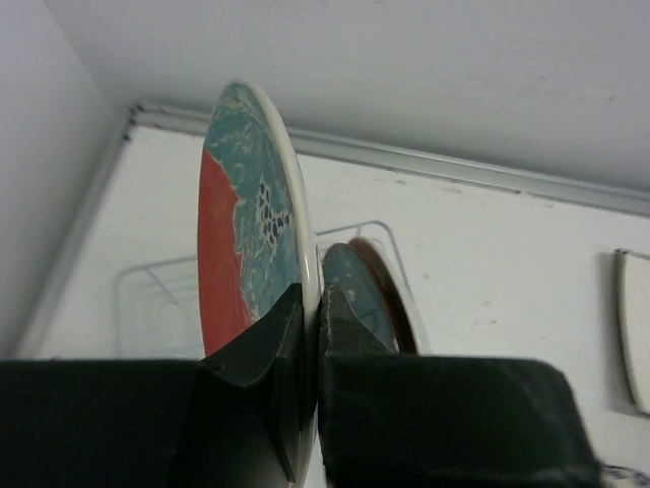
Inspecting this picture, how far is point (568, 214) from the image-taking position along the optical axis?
23.51 inches

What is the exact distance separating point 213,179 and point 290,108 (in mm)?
420

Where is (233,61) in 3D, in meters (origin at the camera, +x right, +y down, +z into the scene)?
(-0.132, -0.262, 0.550)

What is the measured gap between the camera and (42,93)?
0.520 metres

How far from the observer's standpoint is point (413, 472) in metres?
0.029

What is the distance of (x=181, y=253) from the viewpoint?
53.6 centimetres

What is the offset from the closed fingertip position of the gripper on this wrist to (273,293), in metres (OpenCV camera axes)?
(-0.019, 0.004, 0.033)

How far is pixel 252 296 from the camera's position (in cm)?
20.3

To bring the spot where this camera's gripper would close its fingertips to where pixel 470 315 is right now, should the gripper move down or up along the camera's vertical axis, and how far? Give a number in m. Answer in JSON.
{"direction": "down", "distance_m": 0.072}

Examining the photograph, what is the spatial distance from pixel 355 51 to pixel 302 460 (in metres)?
0.503

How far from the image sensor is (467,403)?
0.105 feet

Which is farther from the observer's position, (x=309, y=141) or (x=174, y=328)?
(x=309, y=141)

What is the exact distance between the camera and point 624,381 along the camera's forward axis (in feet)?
1.669

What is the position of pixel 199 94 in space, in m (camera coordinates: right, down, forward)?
(-0.202, -0.244, 0.620)

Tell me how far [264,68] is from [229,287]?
0.428m

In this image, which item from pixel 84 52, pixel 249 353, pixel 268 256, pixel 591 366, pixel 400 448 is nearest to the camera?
pixel 400 448

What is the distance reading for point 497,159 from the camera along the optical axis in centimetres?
64.3

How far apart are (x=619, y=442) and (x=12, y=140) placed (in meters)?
0.836

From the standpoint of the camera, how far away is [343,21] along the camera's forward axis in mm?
468

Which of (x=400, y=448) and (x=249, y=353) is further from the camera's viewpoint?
(x=249, y=353)

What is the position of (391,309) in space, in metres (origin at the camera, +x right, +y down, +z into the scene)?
(0.049, 0.046, 0.307)

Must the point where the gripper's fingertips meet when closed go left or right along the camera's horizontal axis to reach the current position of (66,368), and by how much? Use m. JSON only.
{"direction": "left", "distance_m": 0.017}

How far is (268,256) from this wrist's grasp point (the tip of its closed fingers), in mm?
44

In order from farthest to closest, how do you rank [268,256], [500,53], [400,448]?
1. [500,53]
2. [268,256]
3. [400,448]

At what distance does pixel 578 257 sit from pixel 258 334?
0.610 m

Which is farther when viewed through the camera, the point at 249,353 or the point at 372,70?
the point at 372,70

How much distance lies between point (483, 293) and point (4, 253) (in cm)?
62.4
